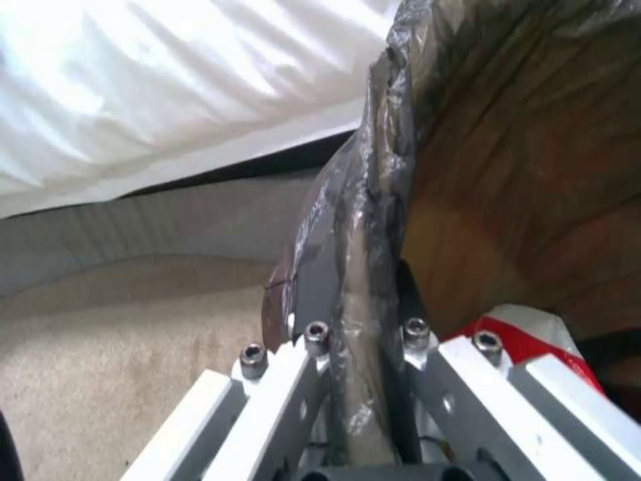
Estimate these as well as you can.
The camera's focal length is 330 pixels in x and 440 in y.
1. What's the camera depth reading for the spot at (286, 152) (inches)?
19.1
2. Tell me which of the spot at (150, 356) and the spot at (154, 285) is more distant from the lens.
spot at (154, 285)
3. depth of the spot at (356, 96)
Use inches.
17.3
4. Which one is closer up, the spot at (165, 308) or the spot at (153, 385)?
spot at (153, 385)
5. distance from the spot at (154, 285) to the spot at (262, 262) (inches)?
9.4
